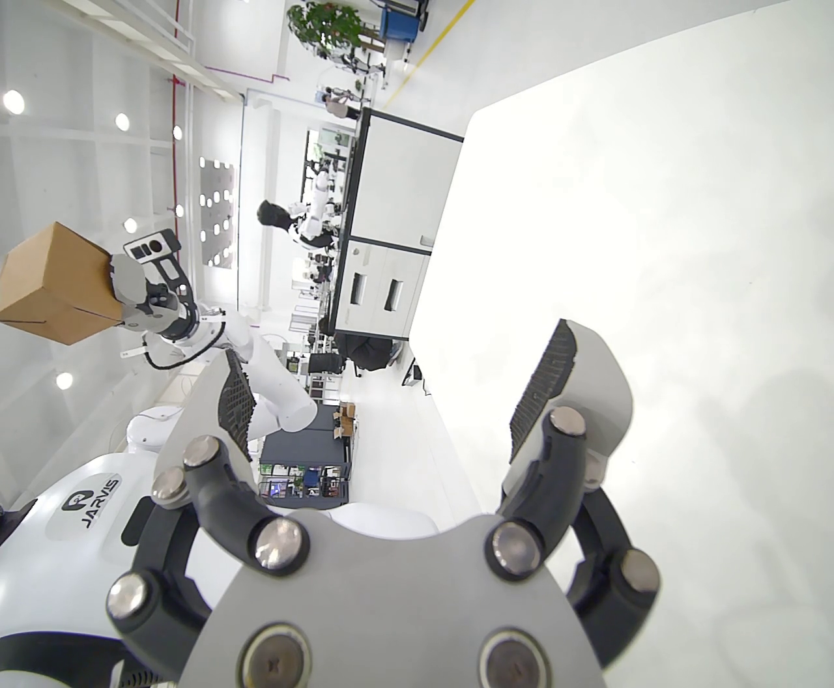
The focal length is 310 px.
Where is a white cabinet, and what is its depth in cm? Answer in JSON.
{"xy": [391, 259], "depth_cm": 107.1}
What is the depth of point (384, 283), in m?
1.117
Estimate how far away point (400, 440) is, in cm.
293.2
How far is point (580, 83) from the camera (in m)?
0.369
